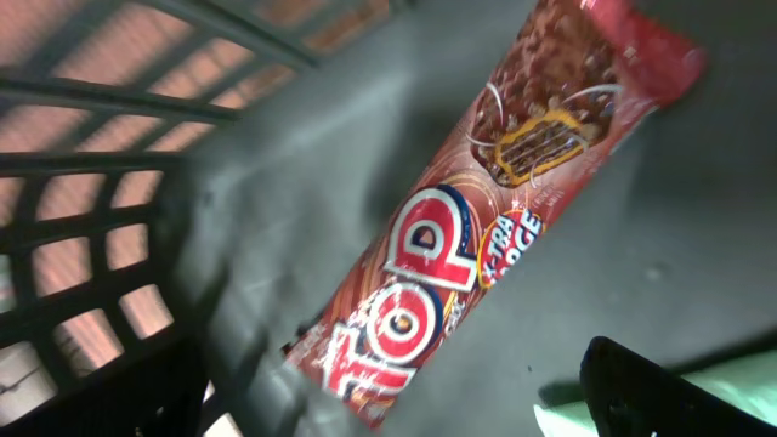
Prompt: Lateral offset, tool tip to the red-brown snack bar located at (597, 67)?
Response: right: 0.059 m

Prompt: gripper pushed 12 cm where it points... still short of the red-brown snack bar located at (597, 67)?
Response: no

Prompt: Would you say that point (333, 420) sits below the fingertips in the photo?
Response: yes

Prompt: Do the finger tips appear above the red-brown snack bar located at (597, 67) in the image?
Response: no

